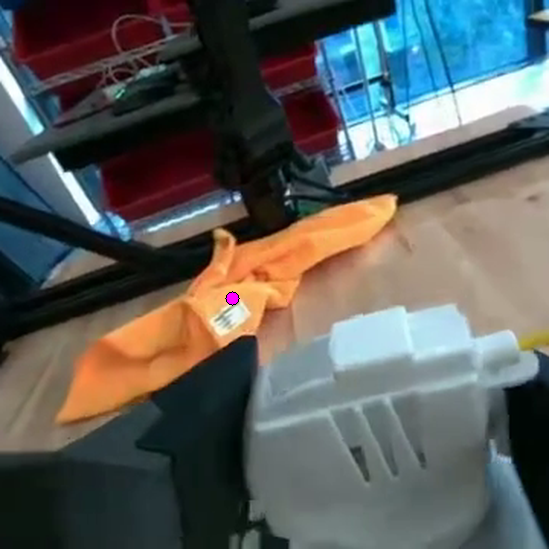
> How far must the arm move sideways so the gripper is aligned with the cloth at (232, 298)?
106 mm to the left.
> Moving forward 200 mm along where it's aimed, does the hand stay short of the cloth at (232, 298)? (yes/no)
Yes.
